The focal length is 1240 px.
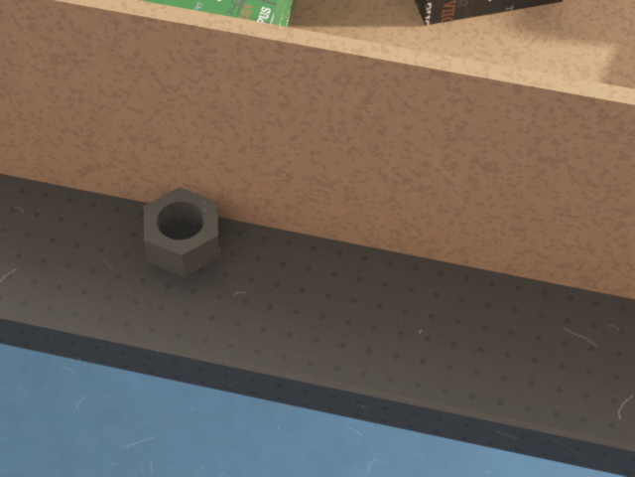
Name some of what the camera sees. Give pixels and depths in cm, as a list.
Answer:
- nut (177, 214): 55.6 cm

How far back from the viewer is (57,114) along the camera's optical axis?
532mm

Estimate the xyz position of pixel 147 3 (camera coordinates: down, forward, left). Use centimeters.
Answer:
(-9.0, 47.4, 6.5)

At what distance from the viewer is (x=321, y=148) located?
50.9 centimetres

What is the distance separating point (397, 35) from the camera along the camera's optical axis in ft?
2.066

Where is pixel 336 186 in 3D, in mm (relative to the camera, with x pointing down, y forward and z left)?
(-22, 527, -8)

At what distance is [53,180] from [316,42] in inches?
6.65

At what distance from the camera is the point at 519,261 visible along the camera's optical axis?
1.774 ft

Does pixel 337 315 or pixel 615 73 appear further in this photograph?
pixel 615 73

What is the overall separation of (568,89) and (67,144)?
0.223 metres

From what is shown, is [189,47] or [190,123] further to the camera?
[190,123]

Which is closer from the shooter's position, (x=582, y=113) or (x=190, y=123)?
(x=582, y=113)

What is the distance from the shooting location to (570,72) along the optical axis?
0.617 meters

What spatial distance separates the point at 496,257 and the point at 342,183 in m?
0.077

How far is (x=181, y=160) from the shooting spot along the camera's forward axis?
538 mm

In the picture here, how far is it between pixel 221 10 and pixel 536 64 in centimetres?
17.2

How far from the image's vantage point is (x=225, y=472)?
1302 millimetres

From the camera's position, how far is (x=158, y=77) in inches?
19.55
